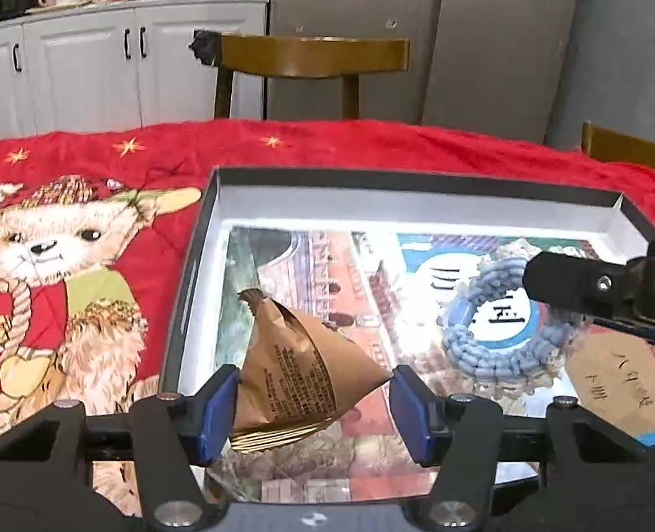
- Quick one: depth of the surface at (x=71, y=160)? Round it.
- approx. 38 centimeters
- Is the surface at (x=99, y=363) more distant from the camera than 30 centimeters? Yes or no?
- no
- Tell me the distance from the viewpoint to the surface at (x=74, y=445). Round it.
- approx. 7 centimeters
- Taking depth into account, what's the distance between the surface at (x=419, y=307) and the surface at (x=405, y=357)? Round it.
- approx. 4 centimeters
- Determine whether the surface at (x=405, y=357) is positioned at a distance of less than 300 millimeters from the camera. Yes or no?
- yes
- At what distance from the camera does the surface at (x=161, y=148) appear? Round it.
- approx. 40 centimeters
